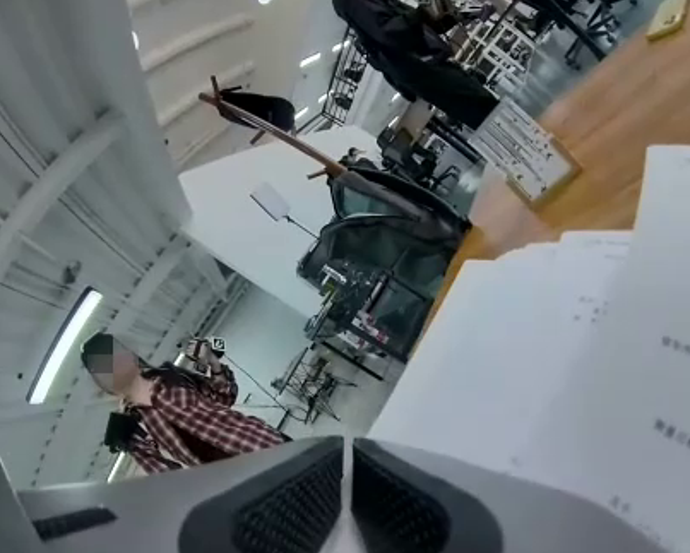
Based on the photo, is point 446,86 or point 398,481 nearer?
point 398,481

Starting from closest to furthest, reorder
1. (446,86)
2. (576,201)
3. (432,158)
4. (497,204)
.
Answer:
(576,201) → (497,204) → (446,86) → (432,158)

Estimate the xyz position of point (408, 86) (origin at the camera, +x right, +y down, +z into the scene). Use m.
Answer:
(0.342, -1.064, 1.280)

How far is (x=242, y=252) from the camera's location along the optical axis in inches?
115.34

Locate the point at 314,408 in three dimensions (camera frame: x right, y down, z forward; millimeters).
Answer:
(-459, 1921, 3455)

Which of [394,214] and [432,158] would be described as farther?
[432,158]

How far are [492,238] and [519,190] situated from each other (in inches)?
3.78

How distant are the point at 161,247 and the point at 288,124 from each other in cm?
288.4

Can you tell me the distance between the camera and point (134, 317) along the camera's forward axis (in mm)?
2670

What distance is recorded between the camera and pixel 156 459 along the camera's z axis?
65.1 centimetres

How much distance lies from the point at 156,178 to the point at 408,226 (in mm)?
2404

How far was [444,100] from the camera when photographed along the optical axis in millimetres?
1259

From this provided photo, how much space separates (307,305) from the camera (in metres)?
2.947

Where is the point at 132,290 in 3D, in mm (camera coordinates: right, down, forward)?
(-2633, 95, 2696)

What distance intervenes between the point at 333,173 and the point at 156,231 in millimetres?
2799

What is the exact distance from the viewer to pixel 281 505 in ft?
0.194

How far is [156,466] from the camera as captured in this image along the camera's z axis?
638 millimetres

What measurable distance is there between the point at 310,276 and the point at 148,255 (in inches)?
79.25

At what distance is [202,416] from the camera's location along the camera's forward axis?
74.8 centimetres

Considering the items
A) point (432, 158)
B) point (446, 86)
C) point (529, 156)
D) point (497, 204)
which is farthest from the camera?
point (432, 158)

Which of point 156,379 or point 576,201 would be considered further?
point 156,379

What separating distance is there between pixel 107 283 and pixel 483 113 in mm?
3555

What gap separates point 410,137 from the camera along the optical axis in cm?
322.6
